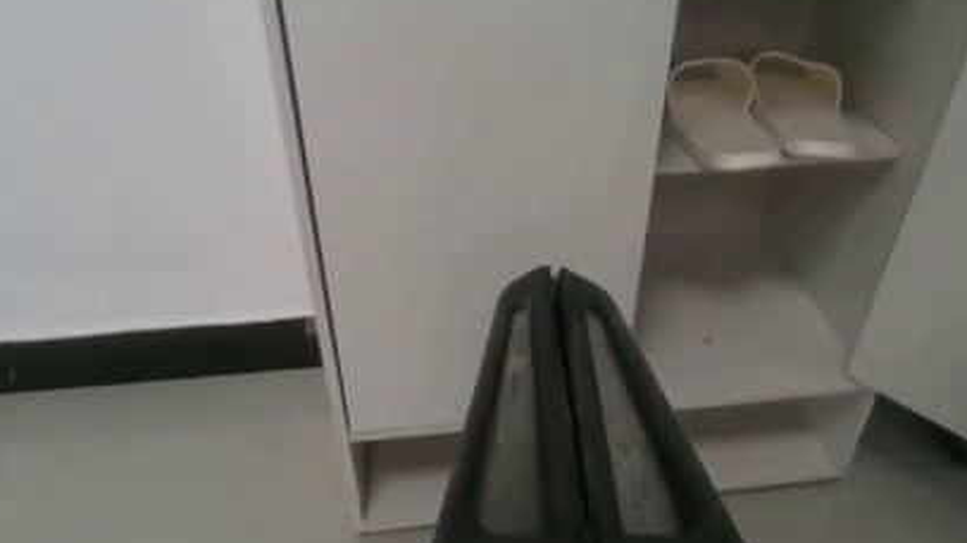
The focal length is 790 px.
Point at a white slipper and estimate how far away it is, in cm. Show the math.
Position in the image: (796, 84)
Endpoints: (751, 104), (839, 104)
Size in pixels = 839 - 751 = 88 px
Physical size ≈ 8.2 cm
Distance = focal length × physical size / size in pixels = 790 × 8.2 / 88 = 73.6 cm
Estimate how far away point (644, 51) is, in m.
0.518
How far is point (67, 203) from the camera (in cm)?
81.9
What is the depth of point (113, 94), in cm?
75.7
